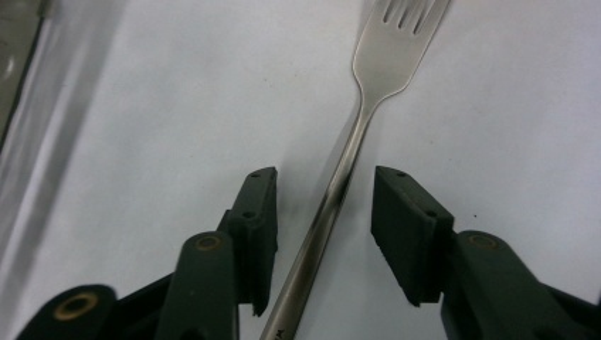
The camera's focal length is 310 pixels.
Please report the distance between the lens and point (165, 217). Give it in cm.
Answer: 11.7 cm
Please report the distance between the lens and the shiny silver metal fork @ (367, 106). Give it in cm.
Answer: 11.2 cm
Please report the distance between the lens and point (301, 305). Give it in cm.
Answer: 11.9 cm
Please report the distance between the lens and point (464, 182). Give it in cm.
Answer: 11.5 cm
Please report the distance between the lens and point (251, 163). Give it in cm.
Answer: 11.5 cm
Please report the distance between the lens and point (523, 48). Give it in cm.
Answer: 11.1 cm
